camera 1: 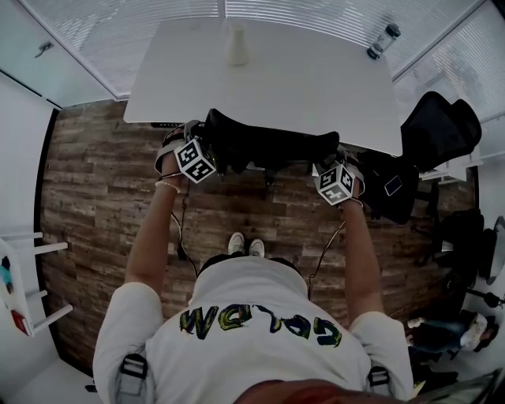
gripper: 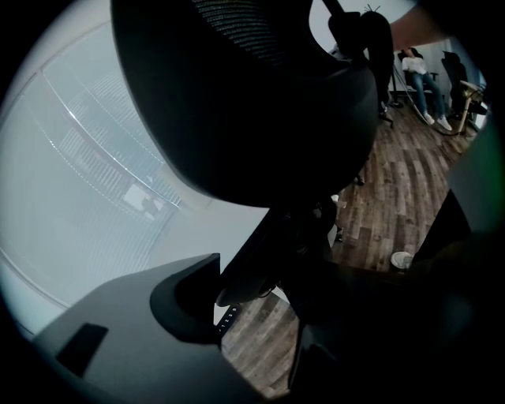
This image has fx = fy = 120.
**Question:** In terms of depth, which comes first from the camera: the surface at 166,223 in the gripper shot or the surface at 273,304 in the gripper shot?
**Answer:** The surface at 166,223 in the gripper shot

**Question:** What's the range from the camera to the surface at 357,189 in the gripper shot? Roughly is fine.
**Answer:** Approximately 38 inches

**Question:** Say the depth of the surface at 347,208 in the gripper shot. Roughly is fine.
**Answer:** Approximately 37 inches

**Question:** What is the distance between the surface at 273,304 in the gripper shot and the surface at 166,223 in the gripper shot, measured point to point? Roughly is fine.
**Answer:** Approximately 41 inches

